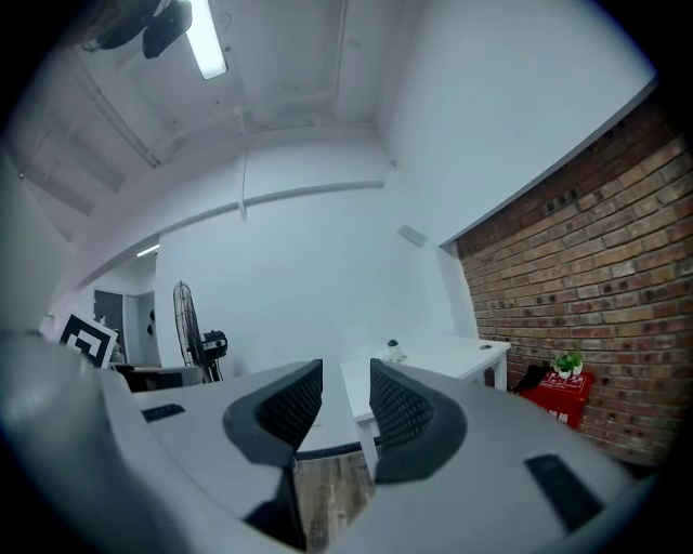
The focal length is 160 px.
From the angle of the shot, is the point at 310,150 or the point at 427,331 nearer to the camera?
the point at 427,331

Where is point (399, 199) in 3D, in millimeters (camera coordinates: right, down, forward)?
(404, -635, 1164)

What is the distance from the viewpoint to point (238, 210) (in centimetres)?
114.2

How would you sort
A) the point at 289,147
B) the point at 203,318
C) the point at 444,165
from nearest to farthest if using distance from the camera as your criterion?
the point at 444,165 → the point at 203,318 → the point at 289,147

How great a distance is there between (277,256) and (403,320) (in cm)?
99.8

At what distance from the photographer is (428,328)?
1.108 meters

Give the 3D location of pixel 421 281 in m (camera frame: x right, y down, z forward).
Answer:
(0.566, 0.006, 1.176)

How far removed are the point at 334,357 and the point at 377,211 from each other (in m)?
1.145

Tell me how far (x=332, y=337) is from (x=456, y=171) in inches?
50.36

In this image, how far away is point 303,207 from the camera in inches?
47.31

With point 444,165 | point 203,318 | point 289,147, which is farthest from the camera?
point 289,147

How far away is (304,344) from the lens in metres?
1.006

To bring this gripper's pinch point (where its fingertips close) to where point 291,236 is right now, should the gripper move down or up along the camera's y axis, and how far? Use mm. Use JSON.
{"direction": "up", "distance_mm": 381}

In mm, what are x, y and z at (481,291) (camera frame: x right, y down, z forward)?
(889, 70, 905)

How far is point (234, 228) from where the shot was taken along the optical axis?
1.108m

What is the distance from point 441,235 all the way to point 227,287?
5.067 ft

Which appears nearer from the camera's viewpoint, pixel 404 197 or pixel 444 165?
pixel 444 165

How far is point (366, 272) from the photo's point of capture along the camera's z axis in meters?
1.147

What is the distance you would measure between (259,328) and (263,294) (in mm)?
228

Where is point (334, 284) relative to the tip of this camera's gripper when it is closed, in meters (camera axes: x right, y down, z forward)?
(-0.082, -0.032, 1.000)

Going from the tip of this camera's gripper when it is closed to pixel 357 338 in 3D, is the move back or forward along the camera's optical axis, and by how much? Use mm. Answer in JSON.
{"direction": "forward", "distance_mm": 943}

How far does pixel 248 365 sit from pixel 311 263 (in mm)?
825

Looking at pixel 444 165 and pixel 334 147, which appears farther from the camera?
pixel 334 147

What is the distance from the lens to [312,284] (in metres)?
1.091

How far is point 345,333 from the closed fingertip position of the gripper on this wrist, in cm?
98.6

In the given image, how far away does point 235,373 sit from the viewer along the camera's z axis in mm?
906

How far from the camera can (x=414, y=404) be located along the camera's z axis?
6.2cm
